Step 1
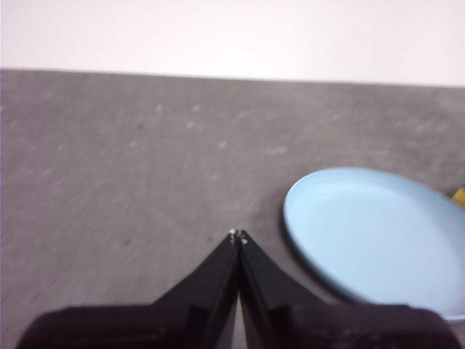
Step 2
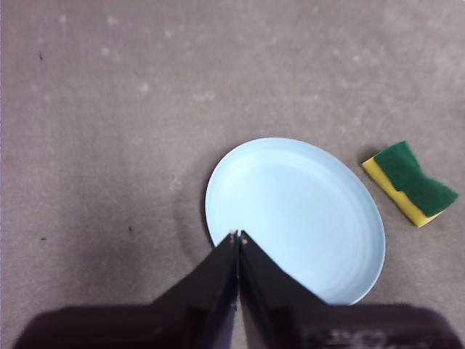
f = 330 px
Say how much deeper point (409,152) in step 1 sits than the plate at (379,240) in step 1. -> around 20.0 centimetres
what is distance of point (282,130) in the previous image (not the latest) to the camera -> around 55.4 centimetres
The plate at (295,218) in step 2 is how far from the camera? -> around 37.7 centimetres
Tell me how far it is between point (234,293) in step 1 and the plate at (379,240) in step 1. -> around 26.1 centimetres
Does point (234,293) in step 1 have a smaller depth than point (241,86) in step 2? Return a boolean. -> true
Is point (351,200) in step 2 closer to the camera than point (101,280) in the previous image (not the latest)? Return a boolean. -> false
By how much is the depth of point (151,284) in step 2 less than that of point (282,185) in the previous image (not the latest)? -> 10.8 centimetres
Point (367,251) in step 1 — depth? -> around 31.5 centimetres
